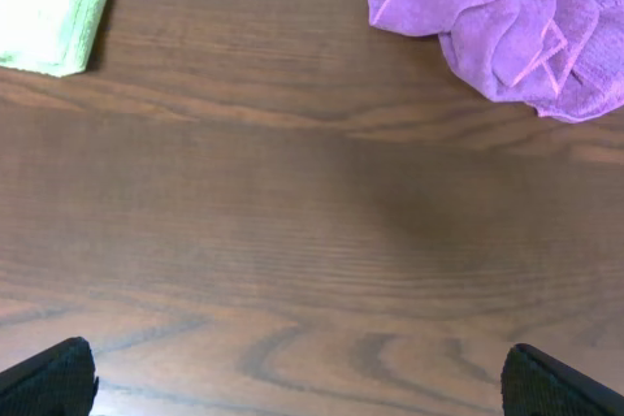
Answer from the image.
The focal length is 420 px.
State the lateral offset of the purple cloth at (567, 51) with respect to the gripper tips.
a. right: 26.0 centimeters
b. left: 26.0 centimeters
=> a. right: 26.0 centimeters
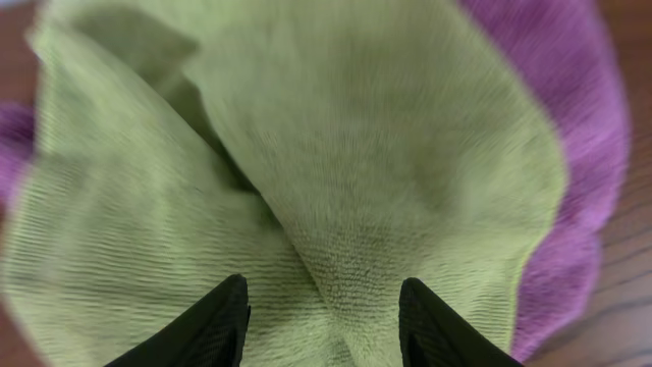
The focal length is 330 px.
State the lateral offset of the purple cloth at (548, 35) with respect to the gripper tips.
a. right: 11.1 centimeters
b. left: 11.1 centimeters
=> a. right: 11.1 centimeters
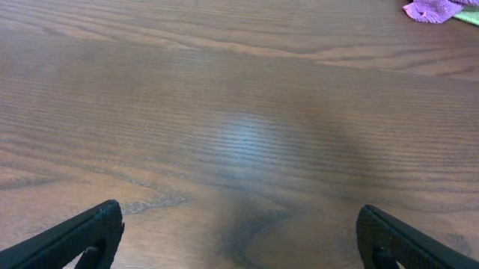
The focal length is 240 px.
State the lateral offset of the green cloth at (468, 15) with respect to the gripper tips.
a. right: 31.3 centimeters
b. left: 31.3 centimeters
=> a. right: 31.3 centimeters
